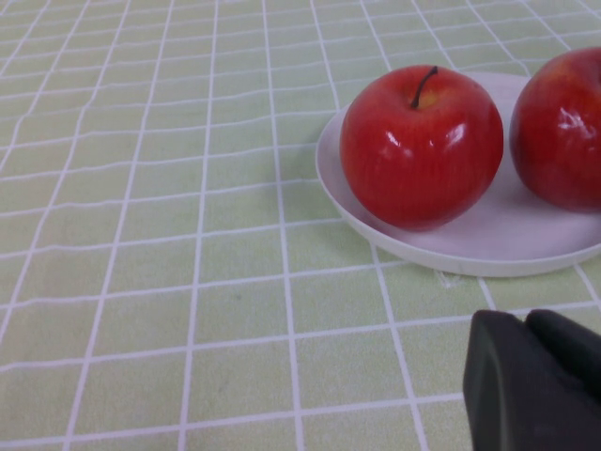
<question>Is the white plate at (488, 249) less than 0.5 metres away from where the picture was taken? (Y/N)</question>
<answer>Y</answer>
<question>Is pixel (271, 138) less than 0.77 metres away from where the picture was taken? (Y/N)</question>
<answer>Y</answer>
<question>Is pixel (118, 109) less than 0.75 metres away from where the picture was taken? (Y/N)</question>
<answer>Y</answer>
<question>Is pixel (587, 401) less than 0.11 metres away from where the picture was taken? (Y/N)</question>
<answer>Y</answer>
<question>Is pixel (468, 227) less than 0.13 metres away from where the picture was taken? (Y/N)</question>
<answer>N</answer>
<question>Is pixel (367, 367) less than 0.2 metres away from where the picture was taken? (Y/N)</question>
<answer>N</answer>
